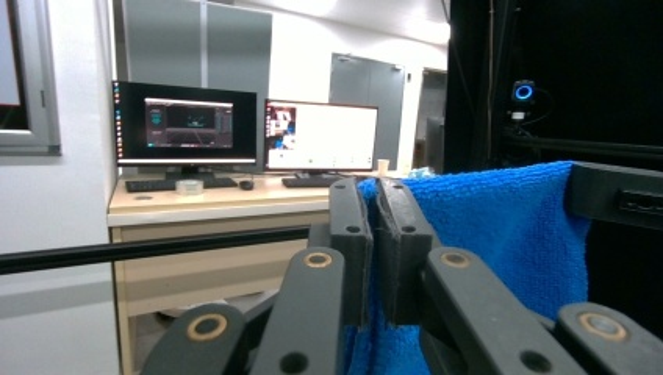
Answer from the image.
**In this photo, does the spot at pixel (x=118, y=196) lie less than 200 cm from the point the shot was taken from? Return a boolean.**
true

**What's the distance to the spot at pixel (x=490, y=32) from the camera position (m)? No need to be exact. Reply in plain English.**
From where the picture was taken, the spot at pixel (x=490, y=32) is about 1.33 m away.

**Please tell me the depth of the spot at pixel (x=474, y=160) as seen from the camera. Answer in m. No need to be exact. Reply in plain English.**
The distance from the camera to the spot at pixel (x=474, y=160) is 1.44 m.

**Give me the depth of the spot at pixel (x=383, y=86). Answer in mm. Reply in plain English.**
In camera coordinates, the spot at pixel (x=383, y=86) has a depth of 5468 mm.

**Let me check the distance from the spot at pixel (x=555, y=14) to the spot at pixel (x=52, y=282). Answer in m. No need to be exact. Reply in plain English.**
A straight line from the spot at pixel (x=555, y=14) to the spot at pixel (x=52, y=282) would be 1.97 m long.

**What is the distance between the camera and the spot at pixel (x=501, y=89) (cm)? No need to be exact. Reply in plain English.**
Seen from the camera, the spot at pixel (x=501, y=89) lies at a depth of 136 cm.

